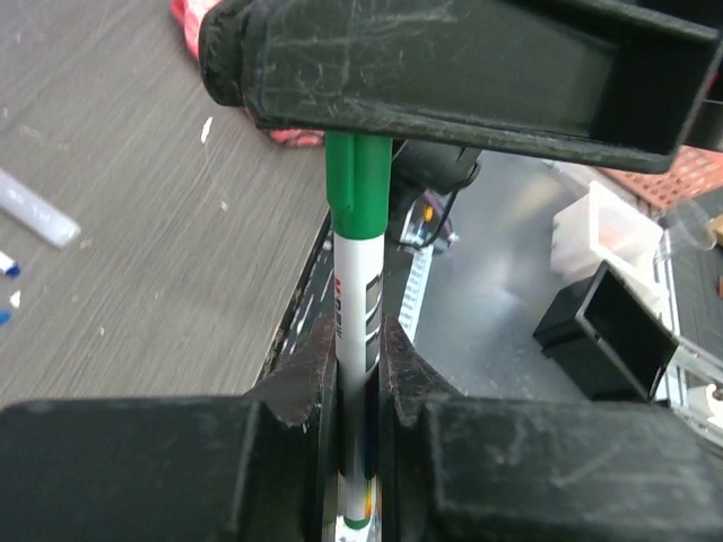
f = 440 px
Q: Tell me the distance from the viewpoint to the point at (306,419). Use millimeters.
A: 64
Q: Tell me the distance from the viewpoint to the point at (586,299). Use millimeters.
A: 501
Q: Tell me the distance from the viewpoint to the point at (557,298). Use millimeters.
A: 586
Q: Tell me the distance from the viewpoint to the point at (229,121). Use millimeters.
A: 477
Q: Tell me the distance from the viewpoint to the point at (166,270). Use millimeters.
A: 386
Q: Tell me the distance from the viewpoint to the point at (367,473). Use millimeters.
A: 119
